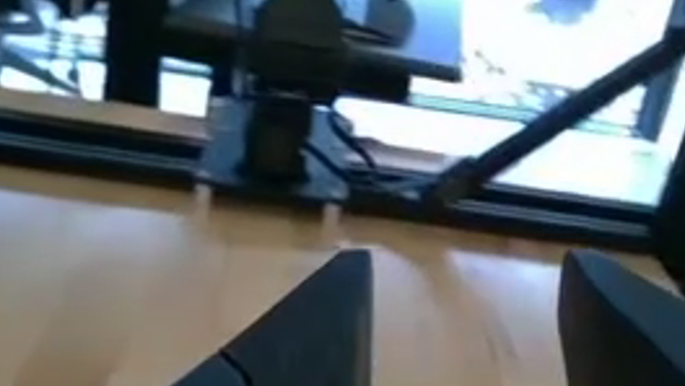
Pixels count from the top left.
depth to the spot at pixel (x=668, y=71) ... 703 millimetres.
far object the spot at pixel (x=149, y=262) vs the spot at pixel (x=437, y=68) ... The spot at pixel (x=437, y=68).
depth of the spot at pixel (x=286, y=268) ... 649 millimetres.
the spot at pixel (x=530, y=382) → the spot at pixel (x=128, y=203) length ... 351 millimetres.
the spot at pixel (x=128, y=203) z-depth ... 700 millimetres.
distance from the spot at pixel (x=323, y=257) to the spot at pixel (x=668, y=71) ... 335 millimetres.
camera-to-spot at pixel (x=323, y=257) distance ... 670 millimetres.
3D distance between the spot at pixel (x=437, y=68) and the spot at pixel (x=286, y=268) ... 392 millimetres.
